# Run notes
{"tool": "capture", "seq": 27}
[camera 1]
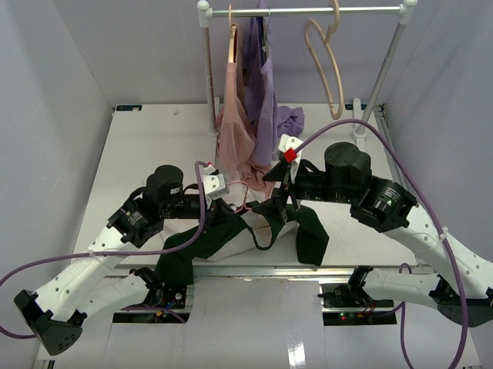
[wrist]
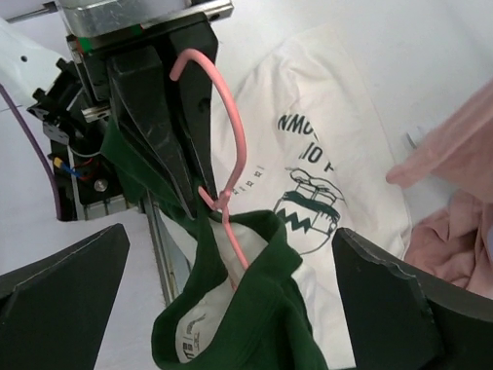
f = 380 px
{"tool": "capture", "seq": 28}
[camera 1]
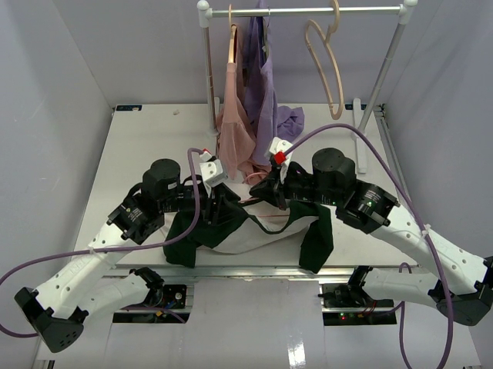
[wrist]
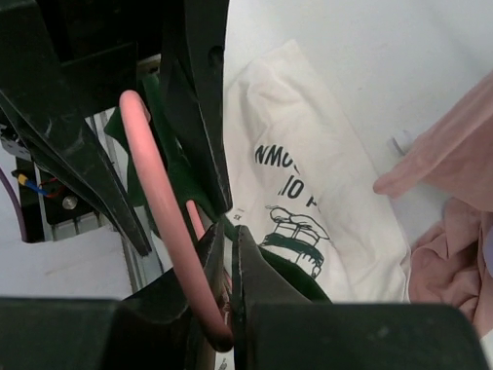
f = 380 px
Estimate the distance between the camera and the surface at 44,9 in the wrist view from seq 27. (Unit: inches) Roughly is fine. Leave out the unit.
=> 27
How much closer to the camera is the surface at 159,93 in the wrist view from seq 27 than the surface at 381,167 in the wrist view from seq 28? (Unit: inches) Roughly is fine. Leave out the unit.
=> 13
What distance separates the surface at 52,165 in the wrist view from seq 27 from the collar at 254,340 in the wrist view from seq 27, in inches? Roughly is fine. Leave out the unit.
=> 19
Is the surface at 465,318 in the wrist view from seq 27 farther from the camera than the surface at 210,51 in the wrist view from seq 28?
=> no
